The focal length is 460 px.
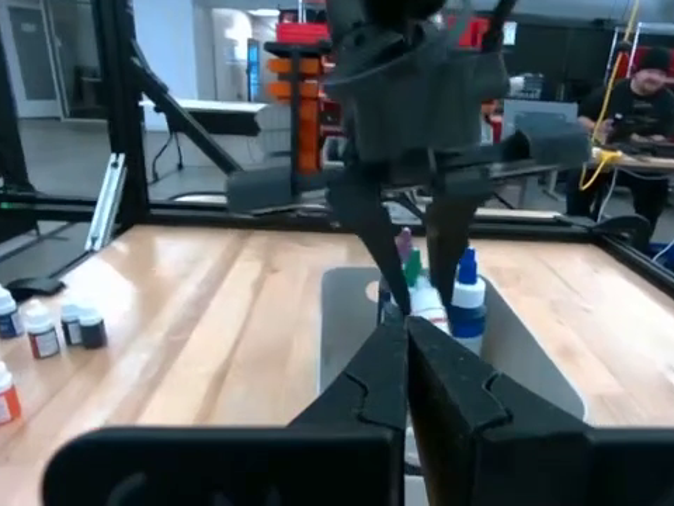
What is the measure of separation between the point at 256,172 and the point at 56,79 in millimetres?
5098

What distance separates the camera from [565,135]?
0.22 metres

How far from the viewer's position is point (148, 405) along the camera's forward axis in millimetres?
335

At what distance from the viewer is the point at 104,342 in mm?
406

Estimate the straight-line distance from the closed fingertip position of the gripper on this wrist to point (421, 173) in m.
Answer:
0.13

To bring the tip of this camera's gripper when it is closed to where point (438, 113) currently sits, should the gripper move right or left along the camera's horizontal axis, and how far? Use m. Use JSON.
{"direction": "right", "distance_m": 0.029}

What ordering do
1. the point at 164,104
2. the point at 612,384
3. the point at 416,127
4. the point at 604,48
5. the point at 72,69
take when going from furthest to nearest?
1. the point at 72,69
2. the point at 604,48
3. the point at 164,104
4. the point at 612,384
5. the point at 416,127

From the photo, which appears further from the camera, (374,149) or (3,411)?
(3,411)

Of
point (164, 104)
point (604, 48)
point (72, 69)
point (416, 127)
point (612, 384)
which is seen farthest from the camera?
point (72, 69)

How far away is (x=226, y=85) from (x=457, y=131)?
4.65 meters

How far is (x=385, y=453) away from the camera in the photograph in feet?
0.11

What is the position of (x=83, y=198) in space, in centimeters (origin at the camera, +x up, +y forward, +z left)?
(8.7, 75.3, 40.8)

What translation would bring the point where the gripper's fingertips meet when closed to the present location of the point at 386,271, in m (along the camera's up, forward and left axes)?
(0.009, 0.124, -0.009)

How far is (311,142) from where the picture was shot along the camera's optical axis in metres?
2.50

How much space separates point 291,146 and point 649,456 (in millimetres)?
2561

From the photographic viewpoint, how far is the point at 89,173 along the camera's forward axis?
3421 millimetres

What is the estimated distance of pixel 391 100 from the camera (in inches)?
7.83

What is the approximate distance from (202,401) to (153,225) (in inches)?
17.29

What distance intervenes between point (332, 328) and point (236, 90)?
4502 mm

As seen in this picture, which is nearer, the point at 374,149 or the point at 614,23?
the point at 374,149

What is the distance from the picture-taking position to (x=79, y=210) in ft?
2.37

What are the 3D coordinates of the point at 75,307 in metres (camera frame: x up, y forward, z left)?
(-0.046, 0.395, 0.221)

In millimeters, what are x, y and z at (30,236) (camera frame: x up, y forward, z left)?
(101, 2938, 1921)

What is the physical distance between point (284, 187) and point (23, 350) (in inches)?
12.19

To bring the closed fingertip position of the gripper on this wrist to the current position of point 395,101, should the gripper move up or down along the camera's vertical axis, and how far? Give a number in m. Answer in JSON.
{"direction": "up", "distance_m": 0.085}

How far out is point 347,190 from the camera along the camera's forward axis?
0.729ft

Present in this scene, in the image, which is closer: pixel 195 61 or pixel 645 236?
pixel 645 236
